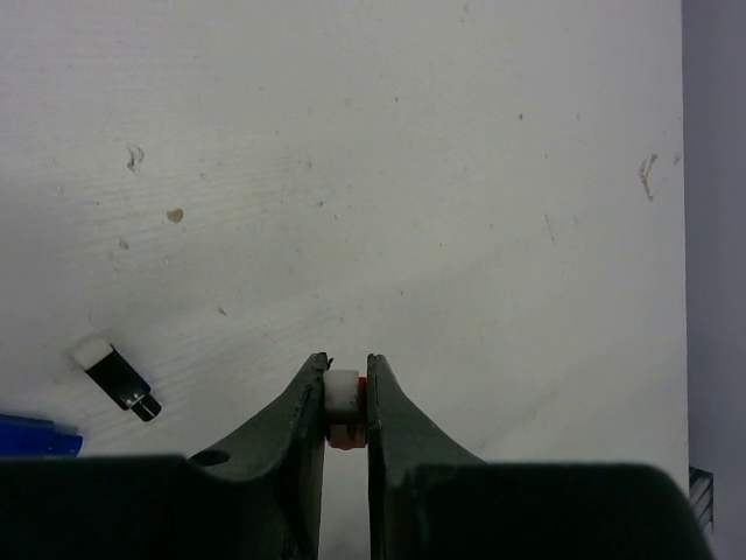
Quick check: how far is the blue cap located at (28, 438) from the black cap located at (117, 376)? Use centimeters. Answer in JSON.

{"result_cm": 3.4}

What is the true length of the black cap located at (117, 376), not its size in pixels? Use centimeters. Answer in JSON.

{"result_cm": 4.1}

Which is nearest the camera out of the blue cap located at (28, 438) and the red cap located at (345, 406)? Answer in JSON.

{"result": "red cap"}

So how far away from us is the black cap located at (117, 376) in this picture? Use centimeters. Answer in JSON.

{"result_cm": 17.7}

